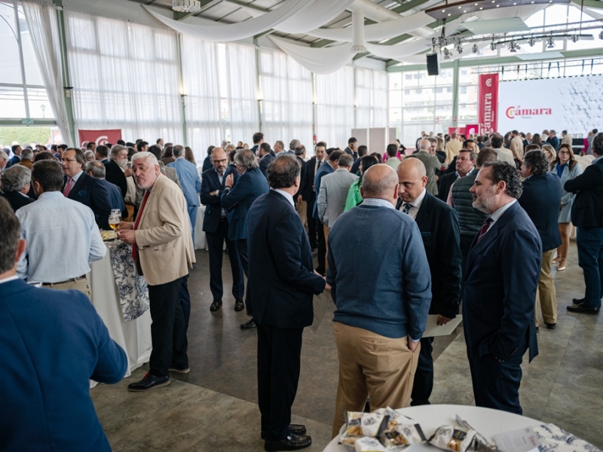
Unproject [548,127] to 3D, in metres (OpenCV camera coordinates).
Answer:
(8.86, -3.53, 17.02)

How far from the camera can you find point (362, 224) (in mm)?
1976

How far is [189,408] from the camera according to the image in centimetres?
301

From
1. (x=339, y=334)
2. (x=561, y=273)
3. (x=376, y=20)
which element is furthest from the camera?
(x=376, y=20)

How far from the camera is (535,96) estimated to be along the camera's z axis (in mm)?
17031

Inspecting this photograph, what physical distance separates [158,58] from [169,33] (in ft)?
2.41

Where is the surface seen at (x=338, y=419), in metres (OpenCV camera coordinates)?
(0.17, 0.90, 2.21)

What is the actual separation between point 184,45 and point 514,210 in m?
12.1

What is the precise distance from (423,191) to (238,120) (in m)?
12.4

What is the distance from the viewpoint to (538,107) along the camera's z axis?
17016mm

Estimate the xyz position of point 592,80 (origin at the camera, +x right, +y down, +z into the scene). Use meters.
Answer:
(9.76, -4.86, 15.88)

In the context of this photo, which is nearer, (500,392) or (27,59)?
(500,392)

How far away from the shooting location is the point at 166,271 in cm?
308

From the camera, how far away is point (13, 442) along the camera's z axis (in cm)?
120

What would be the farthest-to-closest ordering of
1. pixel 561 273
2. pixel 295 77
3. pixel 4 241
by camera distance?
1. pixel 295 77
2. pixel 561 273
3. pixel 4 241

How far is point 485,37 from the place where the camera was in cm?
1573

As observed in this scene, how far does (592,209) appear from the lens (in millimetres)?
4203

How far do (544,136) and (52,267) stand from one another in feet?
46.7

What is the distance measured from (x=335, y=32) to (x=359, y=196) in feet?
26.7

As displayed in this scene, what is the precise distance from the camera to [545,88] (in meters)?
16.8

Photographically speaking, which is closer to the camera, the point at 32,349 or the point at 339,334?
the point at 32,349

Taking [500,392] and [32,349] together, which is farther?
[500,392]

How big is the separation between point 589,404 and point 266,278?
86.7 inches
